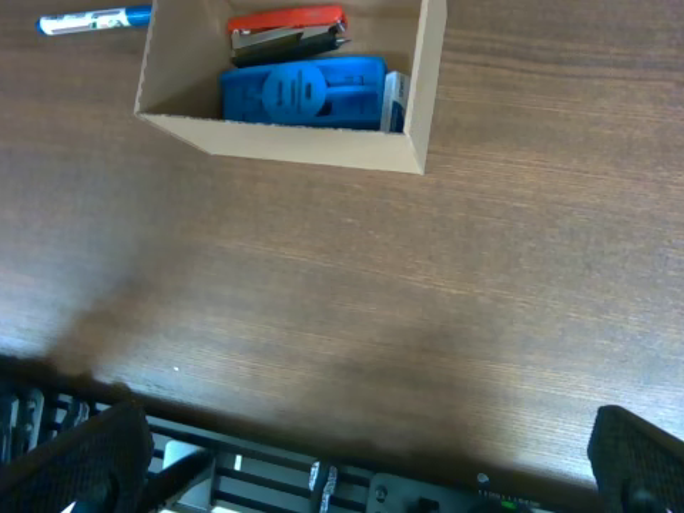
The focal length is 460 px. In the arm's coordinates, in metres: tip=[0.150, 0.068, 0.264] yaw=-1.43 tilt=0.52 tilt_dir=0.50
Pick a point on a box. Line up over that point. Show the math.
Box: at (396, 27)
Spot straight below the gripper: (440, 318)
Gap right in the image ≈ -0.037 m
Gap up in the image ≈ 0.241 m
Image right, in the arm's axes = (cos(yaw), sin(yaw)) = (cos(-1.43), sin(-1.43)) = (0.140, -0.990)
Image up, in the arm's axes = (-sin(yaw), cos(yaw)) = (0.990, 0.140)
Move = gap right × image right + gap up × image up = -0.037 × (0.140, -0.990) + 0.241 × (0.990, 0.140) = (0.233, 0.070) m
Target = tip + move = (0.150, 0.068) + (0.233, 0.070) = (0.383, 0.138) m
Length of the move = √(0.233² + 0.070²) = 0.243 m
Lined up before moving (within 0.02 m)? 0.243 ≥ 0.02, so no
